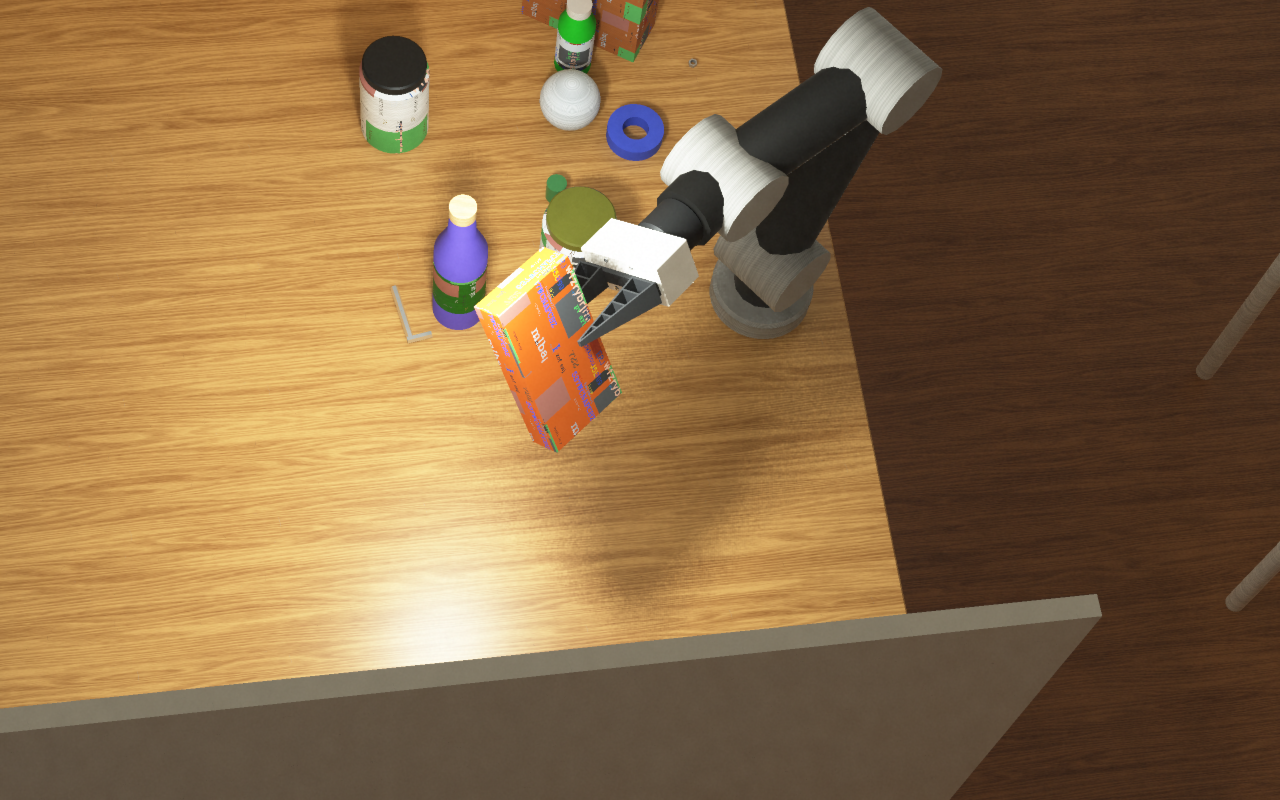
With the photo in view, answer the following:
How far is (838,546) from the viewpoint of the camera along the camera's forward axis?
251.1 centimetres

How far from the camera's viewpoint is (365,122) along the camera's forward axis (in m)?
2.64

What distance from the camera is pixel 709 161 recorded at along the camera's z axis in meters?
2.28

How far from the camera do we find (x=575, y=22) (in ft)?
8.69

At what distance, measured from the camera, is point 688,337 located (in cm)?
260.5

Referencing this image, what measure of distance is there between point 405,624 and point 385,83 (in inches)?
24.28

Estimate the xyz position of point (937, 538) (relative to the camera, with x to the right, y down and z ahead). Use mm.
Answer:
(440, 205, 3309)

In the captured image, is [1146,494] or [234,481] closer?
[234,481]

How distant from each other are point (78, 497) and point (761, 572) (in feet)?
2.48

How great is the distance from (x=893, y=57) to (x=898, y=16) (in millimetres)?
1450

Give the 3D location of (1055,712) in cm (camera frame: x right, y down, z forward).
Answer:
(59.6, 44.8, 321.1)

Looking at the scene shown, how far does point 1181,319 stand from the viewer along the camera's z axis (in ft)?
11.51

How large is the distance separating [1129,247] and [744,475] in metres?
1.26

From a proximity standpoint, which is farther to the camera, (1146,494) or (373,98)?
(1146,494)

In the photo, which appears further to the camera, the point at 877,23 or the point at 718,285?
the point at 718,285

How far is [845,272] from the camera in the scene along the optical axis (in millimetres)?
3487

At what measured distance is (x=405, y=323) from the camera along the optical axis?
2.57 metres
